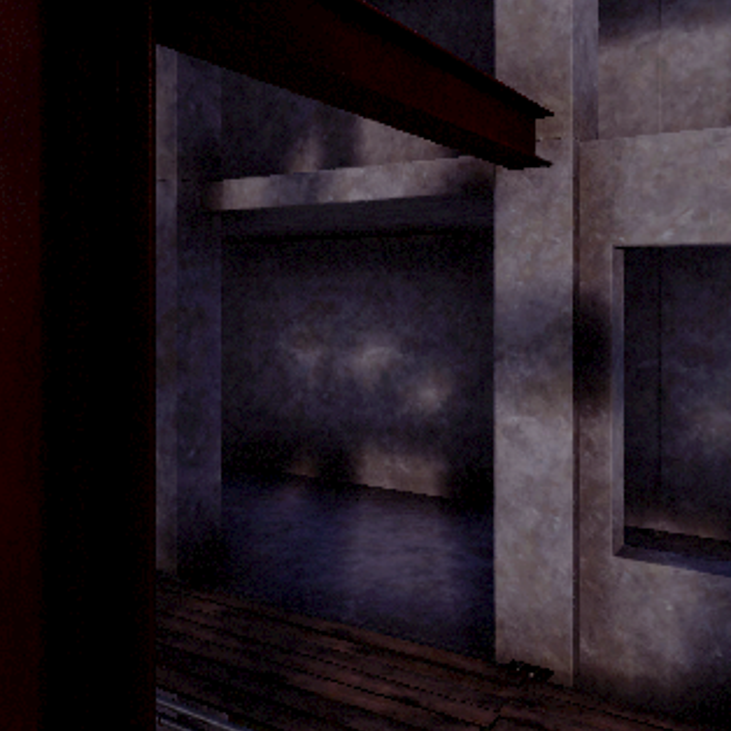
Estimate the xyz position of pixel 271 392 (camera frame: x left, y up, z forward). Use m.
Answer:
(1.48, -0.38, 12.38)

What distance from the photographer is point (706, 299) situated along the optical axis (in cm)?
841

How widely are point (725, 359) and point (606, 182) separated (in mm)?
4300

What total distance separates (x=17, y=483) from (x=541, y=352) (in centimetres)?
389

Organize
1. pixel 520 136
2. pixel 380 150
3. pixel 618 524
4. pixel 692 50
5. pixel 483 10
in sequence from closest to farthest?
pixel 520 136, pixel 618 524, pixel 692 50, pixel 483 10, pixel 380 150

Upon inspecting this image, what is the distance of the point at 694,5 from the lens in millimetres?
8135

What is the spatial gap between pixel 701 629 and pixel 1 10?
17.0 feet

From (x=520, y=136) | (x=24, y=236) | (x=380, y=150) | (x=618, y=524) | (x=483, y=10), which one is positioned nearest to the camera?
(x=24, y=236)

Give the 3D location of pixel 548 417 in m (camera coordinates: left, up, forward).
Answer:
(-1.33, -0.36, 5.34)

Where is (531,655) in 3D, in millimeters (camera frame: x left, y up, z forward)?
(-1239, -2090, 5591)

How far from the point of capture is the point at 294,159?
11.7 m

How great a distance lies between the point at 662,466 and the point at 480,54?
591cm

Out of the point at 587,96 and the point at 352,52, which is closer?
the point at 352,52

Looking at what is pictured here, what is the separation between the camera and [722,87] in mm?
8059

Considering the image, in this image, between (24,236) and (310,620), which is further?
(310,620)

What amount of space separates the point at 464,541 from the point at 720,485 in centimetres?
307

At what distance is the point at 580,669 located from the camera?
554cm

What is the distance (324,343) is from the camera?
38.3 feet

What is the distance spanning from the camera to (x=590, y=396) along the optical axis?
530 cm

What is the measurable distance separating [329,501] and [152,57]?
882 centimetres

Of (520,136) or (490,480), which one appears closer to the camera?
(520,136)

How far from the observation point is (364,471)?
451 inches

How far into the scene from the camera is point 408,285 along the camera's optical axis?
422 inches
